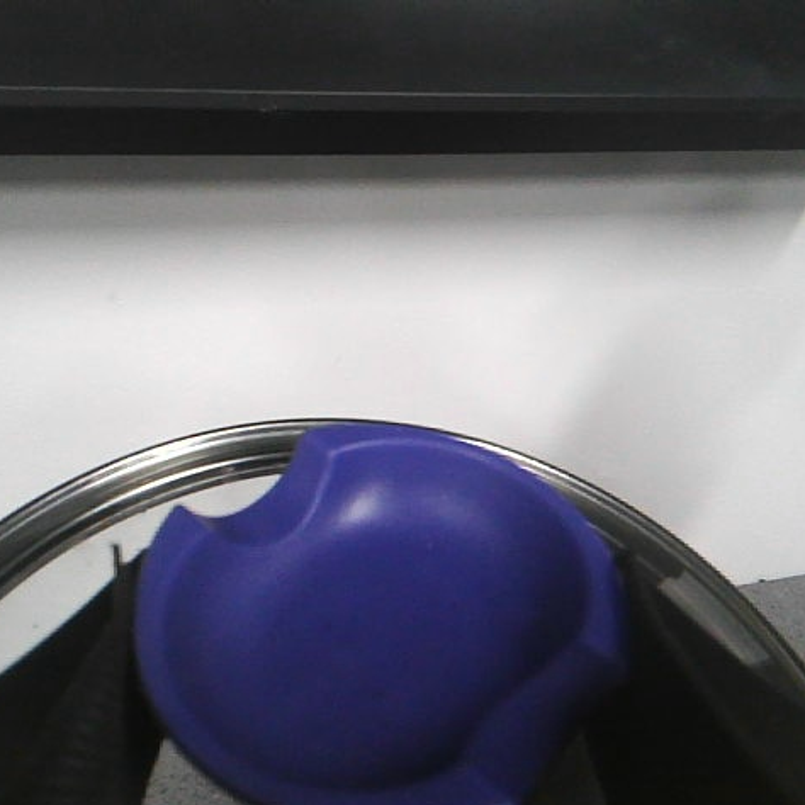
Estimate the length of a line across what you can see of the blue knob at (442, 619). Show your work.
Actual size ≈ 5.2 cm
Edge pixels: (136, 619), (622, 619)
Apparent size = 622 − 136 = 486 px
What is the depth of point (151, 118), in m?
0.272
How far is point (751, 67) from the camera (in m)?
0.347
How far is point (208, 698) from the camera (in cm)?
9.2
